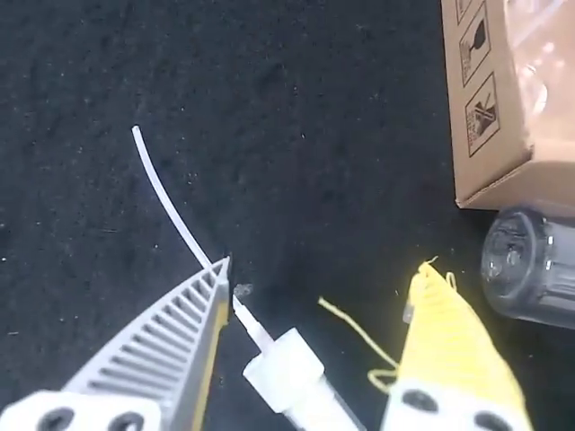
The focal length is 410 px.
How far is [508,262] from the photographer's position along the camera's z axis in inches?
5.10

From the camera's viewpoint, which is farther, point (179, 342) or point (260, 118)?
point (260, 118)

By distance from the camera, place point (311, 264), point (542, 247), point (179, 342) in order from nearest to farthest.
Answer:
point (179, 342), point (542, 247), point (311, 264)

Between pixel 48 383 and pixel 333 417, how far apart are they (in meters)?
0.102

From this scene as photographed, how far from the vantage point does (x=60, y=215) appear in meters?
0.168

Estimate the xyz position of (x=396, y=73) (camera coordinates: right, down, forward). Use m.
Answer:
(0.056, -0.064, 0.191)

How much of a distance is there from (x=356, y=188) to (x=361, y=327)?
0.186ft

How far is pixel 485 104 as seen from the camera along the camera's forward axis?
15.1 centimetres

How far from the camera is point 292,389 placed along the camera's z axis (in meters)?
0.125

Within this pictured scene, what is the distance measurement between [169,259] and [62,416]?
0.094 metres

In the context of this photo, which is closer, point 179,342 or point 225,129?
point 179,342

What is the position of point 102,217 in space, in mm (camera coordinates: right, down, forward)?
(-71, 3, 168)

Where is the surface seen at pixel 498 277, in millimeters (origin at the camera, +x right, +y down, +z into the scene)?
(71, 21, 132)

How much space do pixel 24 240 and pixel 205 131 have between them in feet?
0.280

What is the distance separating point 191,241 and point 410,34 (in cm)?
14.3

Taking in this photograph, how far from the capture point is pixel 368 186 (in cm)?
17.3

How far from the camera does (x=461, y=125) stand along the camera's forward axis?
0.561 feet

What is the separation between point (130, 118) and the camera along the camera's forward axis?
18.3cm

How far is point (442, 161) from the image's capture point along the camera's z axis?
17.6 centimetres

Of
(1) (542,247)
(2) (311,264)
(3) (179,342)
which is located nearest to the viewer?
(3) (179,342)

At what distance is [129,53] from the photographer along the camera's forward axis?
0.195 m

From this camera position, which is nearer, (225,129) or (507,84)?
(507,84)

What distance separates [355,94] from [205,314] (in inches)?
5.03
